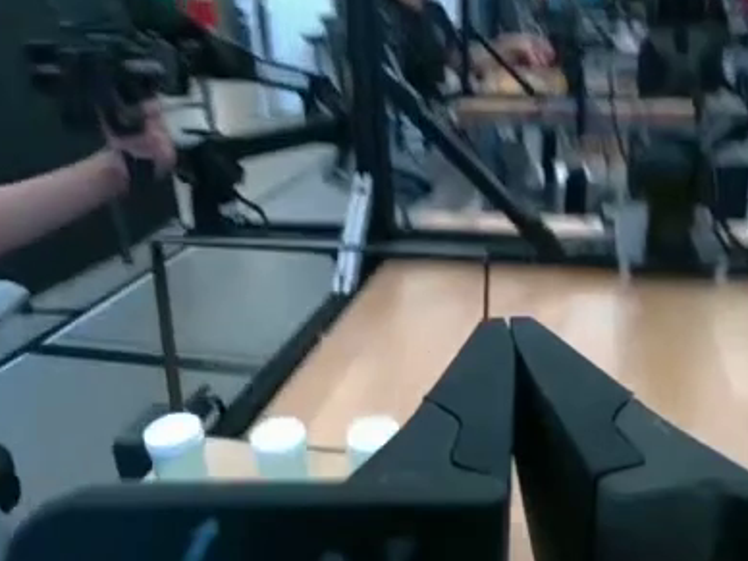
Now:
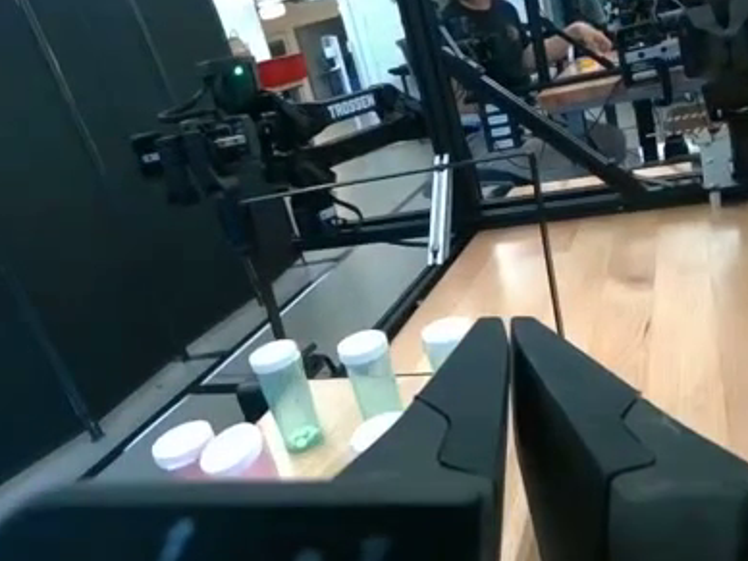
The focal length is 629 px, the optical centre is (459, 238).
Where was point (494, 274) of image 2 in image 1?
[401, 316]
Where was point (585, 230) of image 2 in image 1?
[496, 279]
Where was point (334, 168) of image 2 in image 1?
[241, 162]
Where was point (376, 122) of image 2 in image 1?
[298, 113]
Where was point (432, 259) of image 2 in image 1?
[338, 285]
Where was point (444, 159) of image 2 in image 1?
[366, 178]
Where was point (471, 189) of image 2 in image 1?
[387, 214]
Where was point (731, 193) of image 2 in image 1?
[639, 269]
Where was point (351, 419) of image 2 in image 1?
hidden
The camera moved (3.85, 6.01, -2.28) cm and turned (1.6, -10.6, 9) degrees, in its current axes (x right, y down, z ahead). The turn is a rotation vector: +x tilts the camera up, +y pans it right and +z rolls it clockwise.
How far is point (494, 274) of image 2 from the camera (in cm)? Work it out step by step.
Same point in image 1: (401, 316)
Lens distortion: small
Without the rotation = (401, 316) rotated by (-1.6, 10.6, -9) degrees = (532, 333)
Disparity in y = 333 - 274 = 59 px
Pixels from centre = 333 - 238 = 95 px
Depth = (focal length * move down - pixels from centre * move ahead) / disparity = (629 * 6.01 - 95 * (-2.28)) / 59 = (3780.29 - (-216.6)) / 59 = 3996.89 / 59 = 67.7 cm
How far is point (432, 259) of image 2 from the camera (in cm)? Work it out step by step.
Same point in image 1: (338, 285)
Lens distortion: small
Without the rotation = (338, 285) rotated by (-1.6, 10.6, -9) degrees = (465, 311)
Disparity in y = 311 - 259 = 52 px
Pixels from centre = 311 - 238 = 73 px
Depth = (focal length * move down - pixels from centre * move ahead) / disparity = (629 * 6.01 - 73 * (-2.28)) / 52 = (3780.29 - (-166.44)) / 52 = 3946.73 / 52 = 75.9 cm
